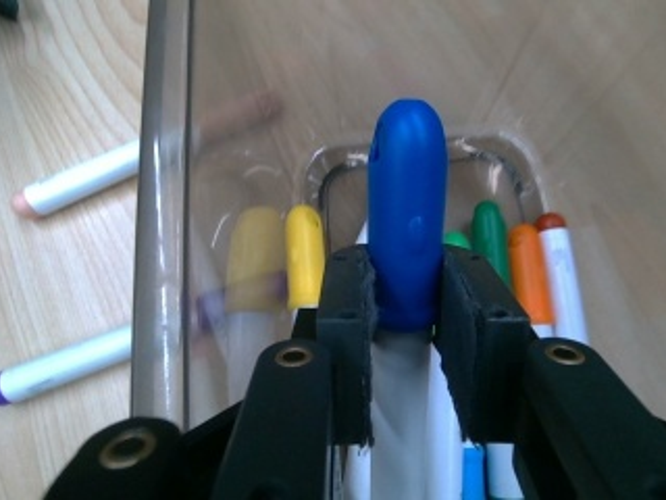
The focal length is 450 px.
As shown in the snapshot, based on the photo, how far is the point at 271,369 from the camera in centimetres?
6.8

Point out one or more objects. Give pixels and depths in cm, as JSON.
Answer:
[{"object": "blue cap", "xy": [404, 221], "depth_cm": 9.5}]

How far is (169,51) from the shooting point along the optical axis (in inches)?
4.05

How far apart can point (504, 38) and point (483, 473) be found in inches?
8.95

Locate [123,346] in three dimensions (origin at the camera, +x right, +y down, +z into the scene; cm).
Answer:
(-9.4, 4.4, 21.0)

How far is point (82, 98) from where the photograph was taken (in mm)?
252

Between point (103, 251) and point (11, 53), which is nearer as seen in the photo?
point (103, 251)

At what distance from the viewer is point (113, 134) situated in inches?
9.64

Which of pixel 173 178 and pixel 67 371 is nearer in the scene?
pixel 173 178

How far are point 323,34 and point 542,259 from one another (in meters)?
0.171

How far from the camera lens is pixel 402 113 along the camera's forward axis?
94 mm

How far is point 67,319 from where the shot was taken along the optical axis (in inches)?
8.63

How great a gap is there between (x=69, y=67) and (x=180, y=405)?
0.818 ft

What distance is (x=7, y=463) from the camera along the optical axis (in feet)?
0.668

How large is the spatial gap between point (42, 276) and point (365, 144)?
170 millimetres

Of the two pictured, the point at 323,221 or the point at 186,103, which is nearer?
the point at 186,103

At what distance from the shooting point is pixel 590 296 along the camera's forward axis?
21.0cm

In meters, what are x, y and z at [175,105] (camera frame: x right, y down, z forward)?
(-0.033, -0.031, 0.099)
